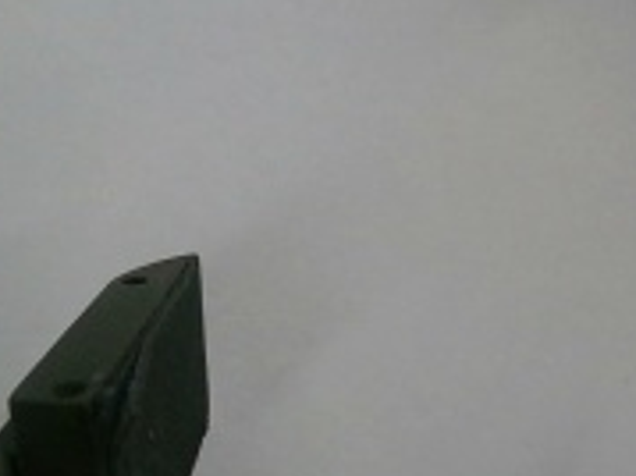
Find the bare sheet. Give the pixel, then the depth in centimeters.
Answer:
(140, 90), 18.8 centimeters

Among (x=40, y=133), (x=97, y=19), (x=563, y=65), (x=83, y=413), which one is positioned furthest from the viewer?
(x=563, y=65)

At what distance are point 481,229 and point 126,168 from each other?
0.09m

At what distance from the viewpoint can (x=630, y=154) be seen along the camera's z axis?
0.807 feet

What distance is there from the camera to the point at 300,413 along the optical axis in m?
0.16

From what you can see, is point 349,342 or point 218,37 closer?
point 349,342

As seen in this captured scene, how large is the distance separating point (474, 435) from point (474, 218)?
6.1 centimetres

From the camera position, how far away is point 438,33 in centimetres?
23.8

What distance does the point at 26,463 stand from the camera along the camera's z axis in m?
0.07

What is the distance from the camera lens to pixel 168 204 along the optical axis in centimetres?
17.6

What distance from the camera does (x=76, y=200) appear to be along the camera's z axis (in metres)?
0.17

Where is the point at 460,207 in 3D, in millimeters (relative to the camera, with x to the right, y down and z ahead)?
(39, -8, 208)

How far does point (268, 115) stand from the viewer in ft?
0.65

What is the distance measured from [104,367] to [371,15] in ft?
0.59

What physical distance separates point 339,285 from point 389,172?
0.04m

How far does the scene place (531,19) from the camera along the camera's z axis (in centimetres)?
25.9

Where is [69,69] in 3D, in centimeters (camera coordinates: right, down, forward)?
(-5.7, -3.8, 18.4)
